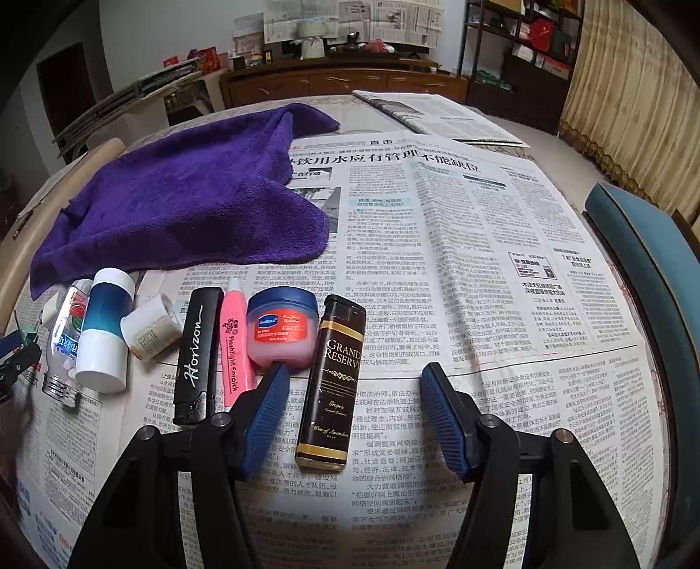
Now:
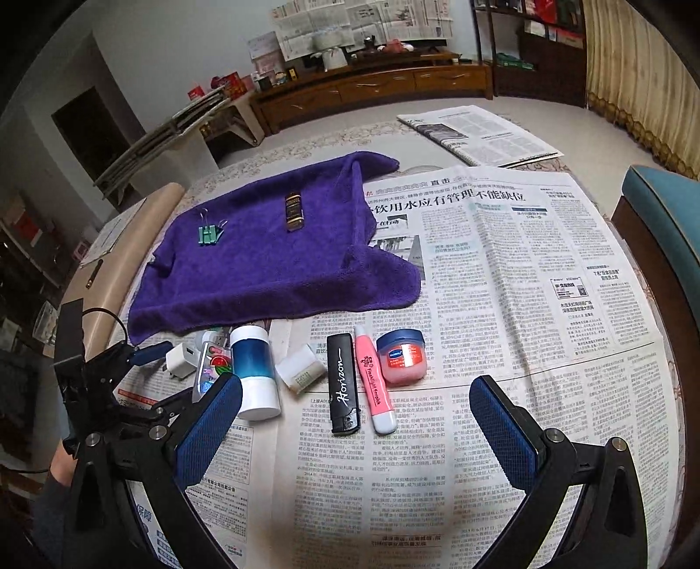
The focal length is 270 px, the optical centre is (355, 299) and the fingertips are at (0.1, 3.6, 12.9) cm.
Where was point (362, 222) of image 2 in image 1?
[271, 160]
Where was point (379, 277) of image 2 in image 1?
[273, 218]
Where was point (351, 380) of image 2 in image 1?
[206, 351]
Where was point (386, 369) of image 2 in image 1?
[251, 341]
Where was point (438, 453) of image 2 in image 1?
[324, 478]
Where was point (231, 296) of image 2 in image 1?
[109, 235]
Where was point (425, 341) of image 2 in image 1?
[319, 308]
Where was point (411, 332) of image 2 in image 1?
[298, 293]
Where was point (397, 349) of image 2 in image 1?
[271, 314]
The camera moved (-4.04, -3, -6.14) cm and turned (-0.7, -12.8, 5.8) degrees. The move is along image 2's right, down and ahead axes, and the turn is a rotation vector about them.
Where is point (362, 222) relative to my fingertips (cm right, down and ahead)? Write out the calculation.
Same point in image 1: (271, 160)
Lens distortion: too large to triangulate
Depth by eye ~ 24.9 cm
Right of the camera = (x - centre x) * depth / focal length = (362 - 355) * 24.9 / 270 = 0.6 cm
Down from the camera = (y - centre y) * depth / focal length = (222 - 299) * 24.9 / 270 = -7.1 cm
Offset = (right, down, depth) - fingertips = (0.6, -7.1, 24.9) - (0.1, 3.6, 12.9) = (0.5, -10.7, 12.0) cm
If I closed now, would that point be between the fingertips? no
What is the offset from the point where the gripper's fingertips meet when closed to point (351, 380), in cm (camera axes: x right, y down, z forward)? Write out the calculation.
Same point in image 1: (206, 351)
Lens distortion: too large to triangulate
Depth by eye ~ 19.4 cm
Right of the camera ~ -0.3 cm
Down from the camera ~ 6.0 cm
Offset = (right, down, depth) - fingertips = (-0.3, 6.0, 19.4) - (0.1, 3.6, 12.9) = (-0.4, 2.4, 6.5) cm
If I closed now, would that point be between the fingertips? no
